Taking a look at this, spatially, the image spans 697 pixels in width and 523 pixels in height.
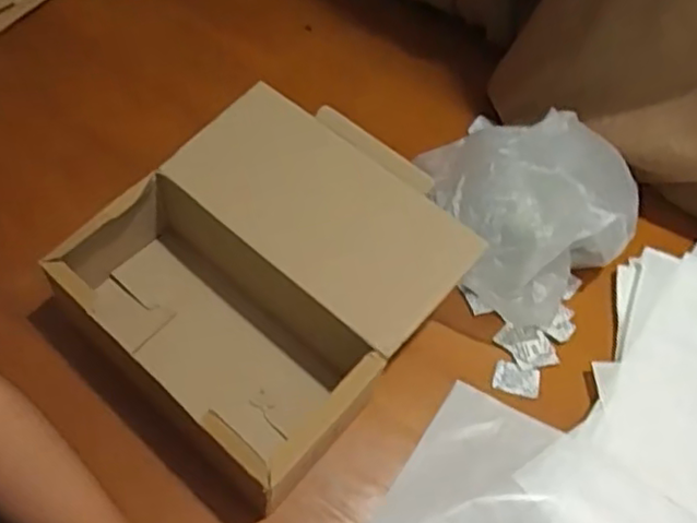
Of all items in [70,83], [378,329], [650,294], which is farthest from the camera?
[70,83]

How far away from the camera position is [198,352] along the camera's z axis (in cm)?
62.1

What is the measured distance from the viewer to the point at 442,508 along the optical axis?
576mm

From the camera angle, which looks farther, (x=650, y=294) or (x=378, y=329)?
(x=650, y=294)

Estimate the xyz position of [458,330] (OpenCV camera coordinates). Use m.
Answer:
(0.103, 0.066, 0.674)

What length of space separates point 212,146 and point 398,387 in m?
0.281

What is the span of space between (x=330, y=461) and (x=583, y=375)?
249mm

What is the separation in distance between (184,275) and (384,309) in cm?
20.5

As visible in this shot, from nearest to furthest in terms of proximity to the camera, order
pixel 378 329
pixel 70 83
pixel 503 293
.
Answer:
pixel 378 329 < pixel 503 293 < pixel 70 83

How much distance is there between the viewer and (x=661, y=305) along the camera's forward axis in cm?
68.1

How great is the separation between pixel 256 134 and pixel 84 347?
25.9 centimetres

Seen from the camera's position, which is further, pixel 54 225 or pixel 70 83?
pixel 70 83

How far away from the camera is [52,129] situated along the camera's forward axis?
74.6cm

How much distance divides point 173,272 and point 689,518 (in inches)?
19.20

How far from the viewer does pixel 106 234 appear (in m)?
0.616

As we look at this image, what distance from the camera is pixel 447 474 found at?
589mm

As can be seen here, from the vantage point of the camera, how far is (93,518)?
42.9 centimetres

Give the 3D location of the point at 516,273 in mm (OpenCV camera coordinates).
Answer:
(142, 11, 615)

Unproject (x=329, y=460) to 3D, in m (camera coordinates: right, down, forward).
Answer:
(-0.017, 0.171, 0.589)

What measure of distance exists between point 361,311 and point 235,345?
130mm

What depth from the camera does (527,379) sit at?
0.651 m

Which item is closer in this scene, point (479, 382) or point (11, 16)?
point (479, 382)

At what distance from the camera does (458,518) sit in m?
0.575
